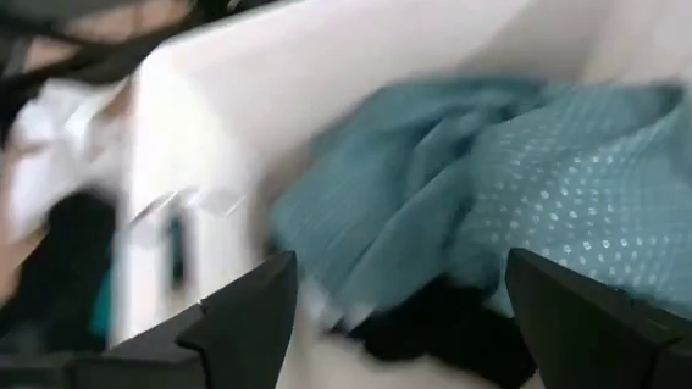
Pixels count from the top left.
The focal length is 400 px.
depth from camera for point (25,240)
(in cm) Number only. 52.1
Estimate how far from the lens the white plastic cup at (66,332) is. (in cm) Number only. not in the image
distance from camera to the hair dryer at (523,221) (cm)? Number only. not in this picture
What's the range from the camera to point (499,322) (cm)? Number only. 27.2
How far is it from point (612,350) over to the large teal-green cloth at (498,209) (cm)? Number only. 17.9
